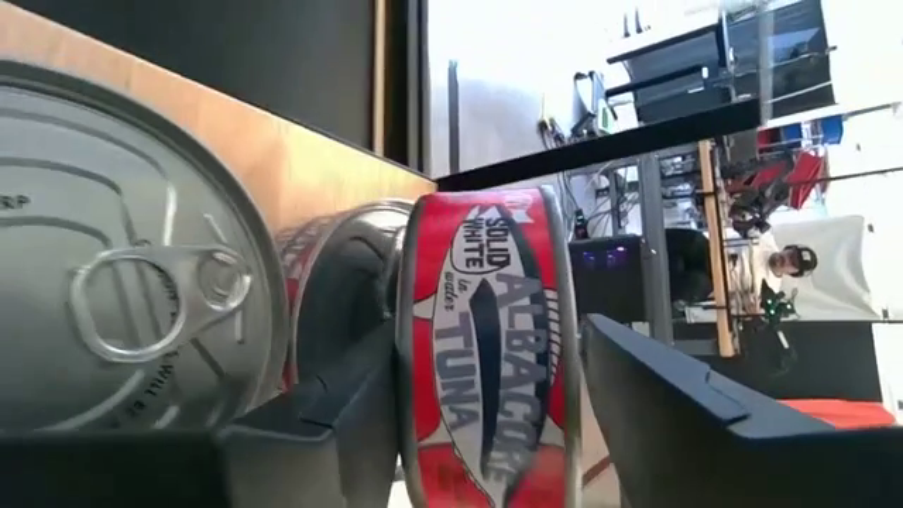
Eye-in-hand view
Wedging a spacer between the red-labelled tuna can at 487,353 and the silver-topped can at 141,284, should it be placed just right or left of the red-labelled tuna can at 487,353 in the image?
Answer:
left
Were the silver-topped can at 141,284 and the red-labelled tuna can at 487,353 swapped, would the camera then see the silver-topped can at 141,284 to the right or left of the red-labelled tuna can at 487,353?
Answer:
right
